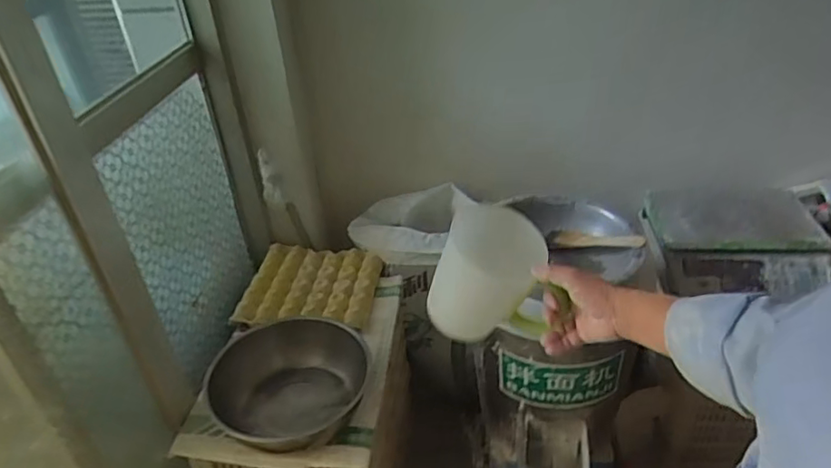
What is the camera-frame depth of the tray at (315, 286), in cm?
131.0
